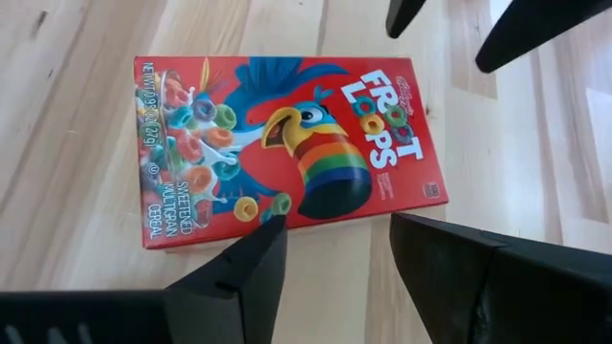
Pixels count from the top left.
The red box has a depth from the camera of 124 millimetres.
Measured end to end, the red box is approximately 122 millimetres.
